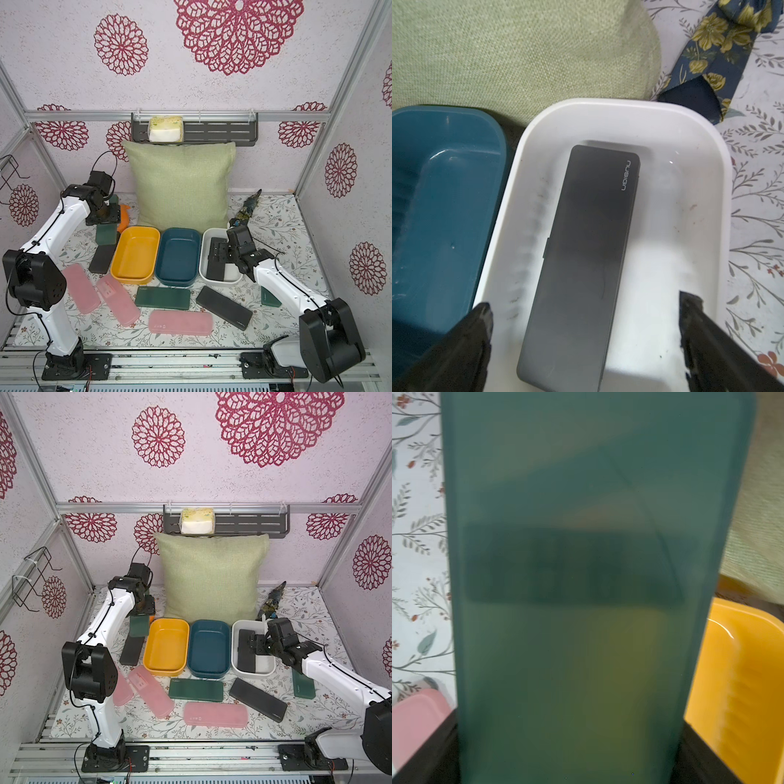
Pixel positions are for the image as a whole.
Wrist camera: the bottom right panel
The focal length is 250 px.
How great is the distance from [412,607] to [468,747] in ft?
0.817

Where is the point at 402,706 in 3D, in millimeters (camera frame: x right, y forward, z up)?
(-200, 252, -120)

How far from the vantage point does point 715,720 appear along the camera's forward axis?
26.4cm

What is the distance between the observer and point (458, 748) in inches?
2.89

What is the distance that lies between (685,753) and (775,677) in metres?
0.192

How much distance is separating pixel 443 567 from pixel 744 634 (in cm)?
31.6

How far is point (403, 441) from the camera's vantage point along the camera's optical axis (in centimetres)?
25.7

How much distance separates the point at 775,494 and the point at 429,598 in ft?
1.019

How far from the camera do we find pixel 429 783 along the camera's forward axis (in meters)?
0.064

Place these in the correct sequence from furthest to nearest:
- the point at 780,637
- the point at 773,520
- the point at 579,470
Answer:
the point at 780,637, the point at 773,520, the point at 579,470

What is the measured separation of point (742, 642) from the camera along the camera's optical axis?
256 millimetres

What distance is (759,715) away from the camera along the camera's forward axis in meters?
0.232

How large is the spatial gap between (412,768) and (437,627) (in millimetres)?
232

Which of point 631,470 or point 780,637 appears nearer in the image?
point 631,470

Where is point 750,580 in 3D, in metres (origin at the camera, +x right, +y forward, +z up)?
(0.127, 0.204, 0.006)

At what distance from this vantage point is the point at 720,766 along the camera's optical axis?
0.072m

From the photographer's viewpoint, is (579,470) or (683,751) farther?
(683,751)

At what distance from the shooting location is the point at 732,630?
25.7cm

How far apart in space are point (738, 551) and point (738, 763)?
0.184 metres

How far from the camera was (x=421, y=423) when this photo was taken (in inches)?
10.15

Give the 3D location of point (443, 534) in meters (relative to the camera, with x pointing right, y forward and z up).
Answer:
(-0.162, 0.262, 0.056)

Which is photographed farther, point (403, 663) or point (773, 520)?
point (403, 663)

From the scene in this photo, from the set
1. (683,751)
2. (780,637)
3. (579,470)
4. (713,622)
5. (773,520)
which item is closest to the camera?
(579,470)
